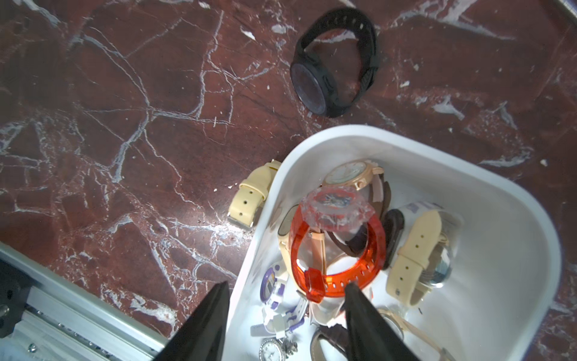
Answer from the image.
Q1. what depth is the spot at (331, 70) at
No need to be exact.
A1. The camera is 7 in from the spot at (331, 70).

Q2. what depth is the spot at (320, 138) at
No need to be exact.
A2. The camera is 5 in from the spot at (320, 138).

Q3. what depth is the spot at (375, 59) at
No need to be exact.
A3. The camera is 6 in from the spot at (375, 59).

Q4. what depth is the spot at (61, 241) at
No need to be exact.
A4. The camera is 9 in from the spot at (61, 241).

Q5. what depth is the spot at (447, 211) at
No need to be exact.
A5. The camera is 6 in from the spot at (447, 211).

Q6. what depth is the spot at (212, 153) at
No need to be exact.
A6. The camera is 8 in from the spot at (212, 153).

